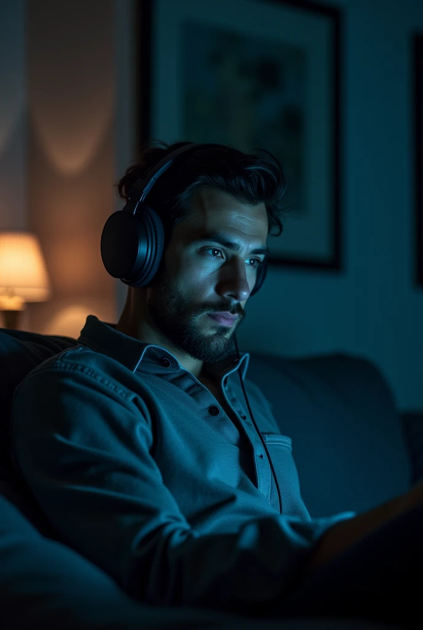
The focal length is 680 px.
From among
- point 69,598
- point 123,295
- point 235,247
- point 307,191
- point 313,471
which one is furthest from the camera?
point 307,191

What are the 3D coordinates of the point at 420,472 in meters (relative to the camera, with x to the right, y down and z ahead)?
(0.55, 0.42, 1.81)

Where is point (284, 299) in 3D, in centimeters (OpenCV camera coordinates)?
(25, -5, 235)

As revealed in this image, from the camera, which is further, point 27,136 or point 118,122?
point 27,136

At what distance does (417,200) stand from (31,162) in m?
1.50

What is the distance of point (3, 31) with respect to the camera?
262 centimetres

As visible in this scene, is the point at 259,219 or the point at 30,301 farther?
the point at 30,301

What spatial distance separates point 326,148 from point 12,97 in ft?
3.96

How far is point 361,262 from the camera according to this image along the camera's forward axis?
2529 mm

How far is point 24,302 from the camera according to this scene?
2459mm

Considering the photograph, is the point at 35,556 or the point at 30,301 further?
the point at 30,301

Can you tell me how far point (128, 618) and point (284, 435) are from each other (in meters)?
0.89

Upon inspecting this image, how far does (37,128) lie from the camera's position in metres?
2.54

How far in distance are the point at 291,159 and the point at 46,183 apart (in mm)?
891

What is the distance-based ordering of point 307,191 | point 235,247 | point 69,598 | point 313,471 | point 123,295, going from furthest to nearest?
1. point 307,191
2. point 123,295
3. point 313,471
4. point 235,247
5. point 69,598

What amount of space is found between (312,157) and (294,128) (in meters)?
0.12

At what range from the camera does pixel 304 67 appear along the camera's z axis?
245 cm

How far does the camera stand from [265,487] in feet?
3.78

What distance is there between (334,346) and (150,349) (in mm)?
1431

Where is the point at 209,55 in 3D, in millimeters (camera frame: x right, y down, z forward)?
(-7, -864, 2279)

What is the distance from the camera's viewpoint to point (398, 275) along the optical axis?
262 cm

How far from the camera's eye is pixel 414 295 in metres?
2.65

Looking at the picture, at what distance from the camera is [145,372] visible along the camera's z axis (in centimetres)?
114
